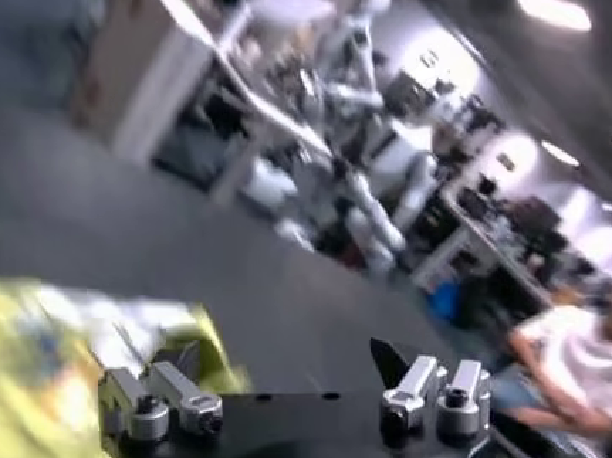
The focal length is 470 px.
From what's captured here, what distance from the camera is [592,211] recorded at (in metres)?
4.696

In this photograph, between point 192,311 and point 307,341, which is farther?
point 307,341

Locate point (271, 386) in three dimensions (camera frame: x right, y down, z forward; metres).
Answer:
(-0.033, 0.151, 0.443)

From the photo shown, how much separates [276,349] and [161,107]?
86.9 cm

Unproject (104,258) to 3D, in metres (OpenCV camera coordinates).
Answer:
(-0.192, 0.028, 0.429)

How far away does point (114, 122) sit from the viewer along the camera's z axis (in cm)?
141.5

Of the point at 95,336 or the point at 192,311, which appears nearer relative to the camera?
the point at 95,336

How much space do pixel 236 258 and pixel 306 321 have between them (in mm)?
120

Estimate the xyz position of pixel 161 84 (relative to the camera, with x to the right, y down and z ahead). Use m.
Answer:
(-0.379, -0.378, 1.198)

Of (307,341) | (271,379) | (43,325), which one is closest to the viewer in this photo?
(43,325)

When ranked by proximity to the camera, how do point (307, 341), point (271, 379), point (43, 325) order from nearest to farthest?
point (43, 325) → point (271, 379) → point (307, 341)

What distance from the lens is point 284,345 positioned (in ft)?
1.686

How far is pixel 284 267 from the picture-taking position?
682 millimetres

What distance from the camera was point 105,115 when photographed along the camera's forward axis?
4.875 ft

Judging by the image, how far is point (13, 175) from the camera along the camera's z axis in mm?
438

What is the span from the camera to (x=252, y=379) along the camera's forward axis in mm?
430

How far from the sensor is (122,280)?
0.423m

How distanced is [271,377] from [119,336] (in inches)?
6.22

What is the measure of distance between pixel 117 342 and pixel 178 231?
8.66 inches

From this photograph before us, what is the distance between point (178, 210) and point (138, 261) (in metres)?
0.154

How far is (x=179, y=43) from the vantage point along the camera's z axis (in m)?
1.186

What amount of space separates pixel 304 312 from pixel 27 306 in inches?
13.79

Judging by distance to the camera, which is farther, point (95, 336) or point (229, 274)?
point (229, 274)
